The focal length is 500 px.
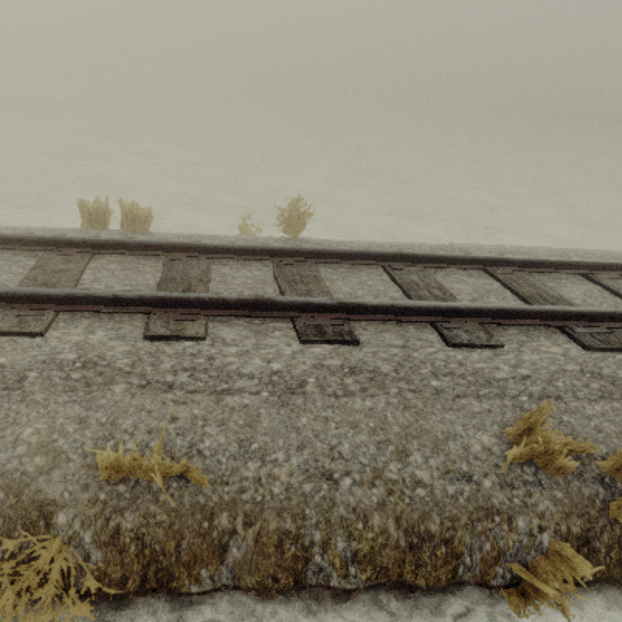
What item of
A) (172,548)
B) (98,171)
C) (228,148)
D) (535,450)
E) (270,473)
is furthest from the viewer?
(228,148)

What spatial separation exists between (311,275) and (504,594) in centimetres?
357

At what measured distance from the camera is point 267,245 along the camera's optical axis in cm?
620

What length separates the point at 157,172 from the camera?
16136mm

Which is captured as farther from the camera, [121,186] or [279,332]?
[121,186]

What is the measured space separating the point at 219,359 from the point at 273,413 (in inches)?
27.7

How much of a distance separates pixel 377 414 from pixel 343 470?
647mm

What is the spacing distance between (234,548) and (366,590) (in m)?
0.90

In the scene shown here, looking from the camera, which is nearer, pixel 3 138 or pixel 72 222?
pixel 72 222

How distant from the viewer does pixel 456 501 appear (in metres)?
3.60

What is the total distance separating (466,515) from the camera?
356 cm

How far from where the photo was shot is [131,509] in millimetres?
3104

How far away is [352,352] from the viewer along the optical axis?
4569 mm

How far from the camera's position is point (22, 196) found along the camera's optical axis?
12.1 metres

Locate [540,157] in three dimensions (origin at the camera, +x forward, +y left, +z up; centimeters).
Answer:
(2884, -1265, 867)

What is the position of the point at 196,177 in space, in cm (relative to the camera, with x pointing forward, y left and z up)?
(1616, 391, 452)

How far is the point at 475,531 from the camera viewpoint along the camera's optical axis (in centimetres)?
356

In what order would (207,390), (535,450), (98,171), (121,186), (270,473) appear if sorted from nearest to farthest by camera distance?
(270,473) < (535,450) < (207,390) < (121,186) < (98,171)

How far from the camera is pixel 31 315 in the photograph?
4269 millimetres

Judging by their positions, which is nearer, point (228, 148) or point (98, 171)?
point (98, 171)

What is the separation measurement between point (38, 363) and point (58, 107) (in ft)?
94.0
